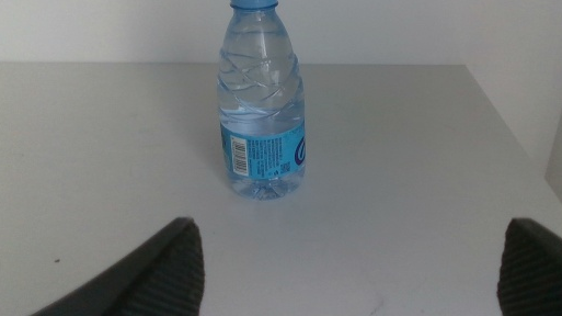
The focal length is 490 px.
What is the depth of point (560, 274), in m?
0.091
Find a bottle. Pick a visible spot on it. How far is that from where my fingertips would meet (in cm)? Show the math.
Where the fingertips would meet: at (356, 250), depth ~ 11.9 cm
Bottle: at (259, 79), depth ~ 35.2 cm
Ahead = object depth - fingertip depth = 35.2 - 11.9 = 23.3 cm
Right of the fingertips ~ -5.6 cm
Down from the fingertips ~ -5.9 cm
Distance = sqrt(ahead**2 + right**2 + down**2) = sqrt(23.3**2 + (-5.6)**2 + (-5.9)**2) = 24.7 cm
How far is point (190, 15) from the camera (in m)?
0.624
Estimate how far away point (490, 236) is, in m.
0.384
